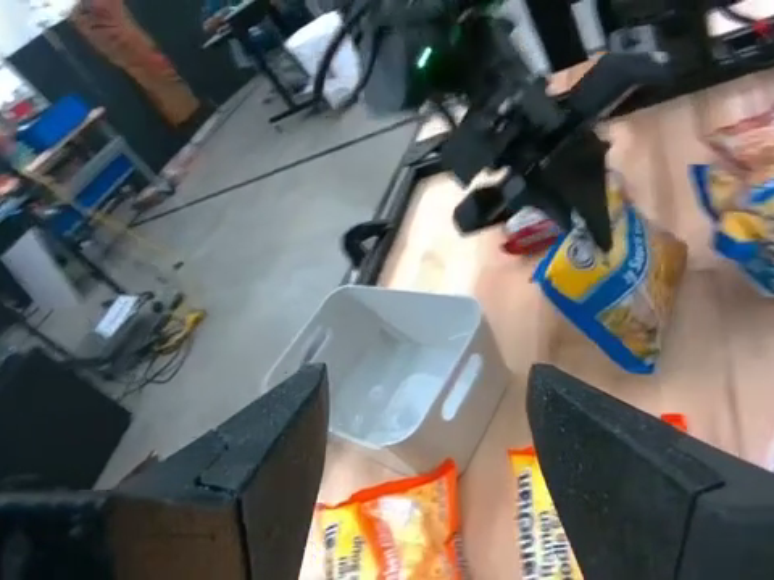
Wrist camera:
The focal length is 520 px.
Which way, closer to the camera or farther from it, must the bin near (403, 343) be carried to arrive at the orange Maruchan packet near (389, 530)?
closer
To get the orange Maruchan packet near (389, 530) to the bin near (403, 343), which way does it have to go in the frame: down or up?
up
